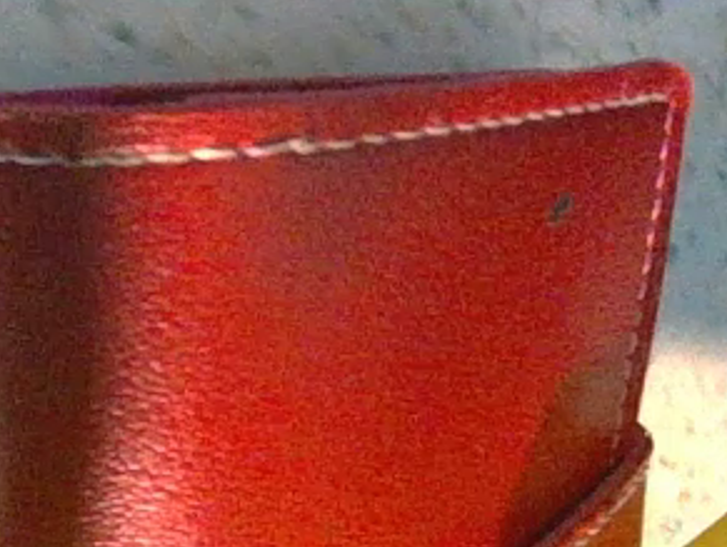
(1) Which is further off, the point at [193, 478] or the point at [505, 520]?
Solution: the point at [505, 520]
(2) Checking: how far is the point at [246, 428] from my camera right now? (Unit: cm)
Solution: around 6.7 cm
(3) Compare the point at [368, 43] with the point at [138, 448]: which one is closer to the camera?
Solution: the point at [138, 448]
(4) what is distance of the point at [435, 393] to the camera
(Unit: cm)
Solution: around 7.8 cm
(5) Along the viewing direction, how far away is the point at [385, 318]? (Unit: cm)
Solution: around 7.2 cm
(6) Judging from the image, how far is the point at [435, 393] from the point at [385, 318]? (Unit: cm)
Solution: around 0.9 cm
